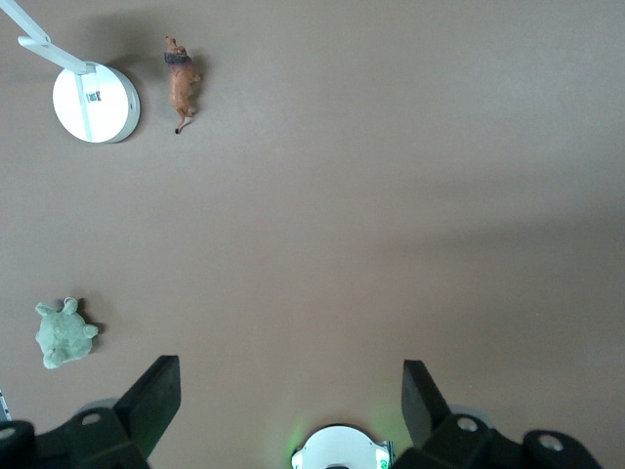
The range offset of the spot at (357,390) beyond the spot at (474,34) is 149 millimeters.
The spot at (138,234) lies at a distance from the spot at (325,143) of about 356 millimeters.
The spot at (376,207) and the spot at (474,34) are 291 millimeters apart.
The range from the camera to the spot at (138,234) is 649 millimeters.
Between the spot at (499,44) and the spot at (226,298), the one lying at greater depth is the spot at (226,298).
